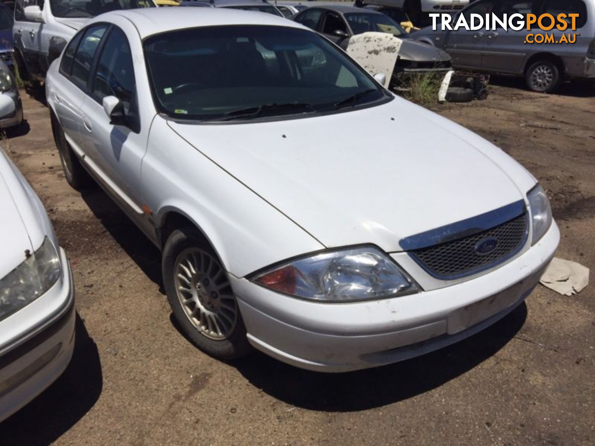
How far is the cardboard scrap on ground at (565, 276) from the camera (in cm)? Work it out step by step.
Edge pixels: (548, 267), (586, 286)
Physical size ≈ 27.7 cm
Apparent size = √((586 − 548)² + (286 − 267)²) = 42 px
Focal length ≈ 560 px
Depth = focal length × physical size / apparent size = 560 × 27.7 / 42 = 369.3 cm
